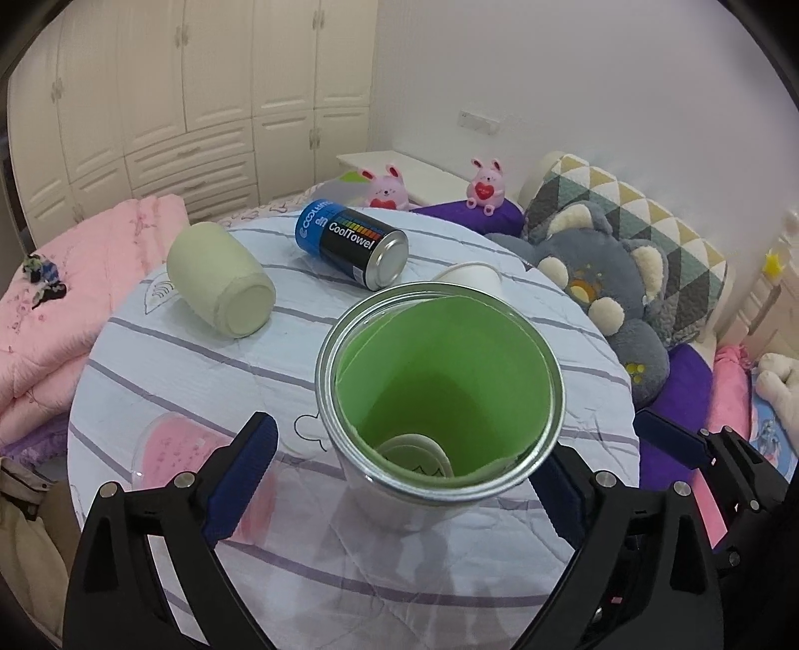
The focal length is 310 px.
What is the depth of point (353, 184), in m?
1.18
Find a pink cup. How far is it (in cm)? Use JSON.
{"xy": [173, 445], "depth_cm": 12.0}
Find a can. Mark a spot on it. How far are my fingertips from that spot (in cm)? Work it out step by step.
Where the fingertips would meet: at (391, 409), depth ≈ 13.1 cm
Can: at (359, 244), depth ≈ 27.1 cm
Ahead = object depth − fingertip depth = 27.1 − 13.1 = 14.0 cm
Right of the fingertips ≈ -3.0 cm
Down from the fingertips ≈ -11.1 cm
Total distance = √(ahead² + right² + down²) = √(14.0² + (-3.0)² + (-11.1)²) = 18.1 cm
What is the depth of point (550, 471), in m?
0.08
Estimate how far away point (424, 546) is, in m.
0.15
